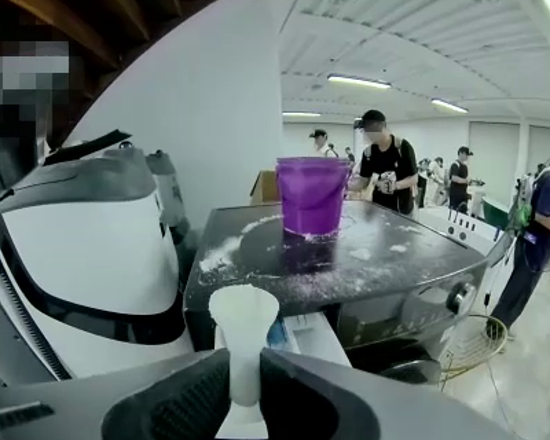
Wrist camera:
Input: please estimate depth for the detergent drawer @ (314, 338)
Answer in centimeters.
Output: 25.1
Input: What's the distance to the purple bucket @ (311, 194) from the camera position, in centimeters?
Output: 43.1
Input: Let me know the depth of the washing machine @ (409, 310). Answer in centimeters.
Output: 28.2
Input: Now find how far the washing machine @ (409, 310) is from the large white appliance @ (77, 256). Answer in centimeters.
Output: 58.2
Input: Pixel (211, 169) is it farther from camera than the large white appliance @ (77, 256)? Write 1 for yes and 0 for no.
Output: 1
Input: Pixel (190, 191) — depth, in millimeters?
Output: 1573
